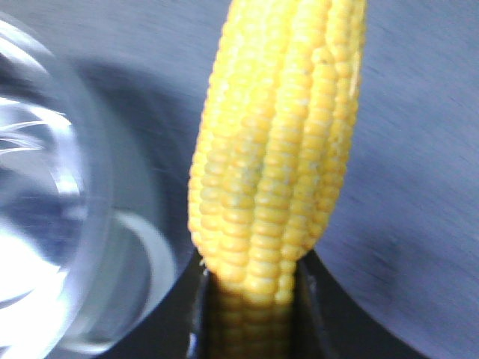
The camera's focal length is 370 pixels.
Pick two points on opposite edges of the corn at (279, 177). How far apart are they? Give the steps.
True span ≈ 4.1 cm
Edges: (193, 160), (339, 189)
Span in the image = √((339 - 193)² + (189 - 160)²) = 149 px
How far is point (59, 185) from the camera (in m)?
0.266
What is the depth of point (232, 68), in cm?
9.6
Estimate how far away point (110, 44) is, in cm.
36.9
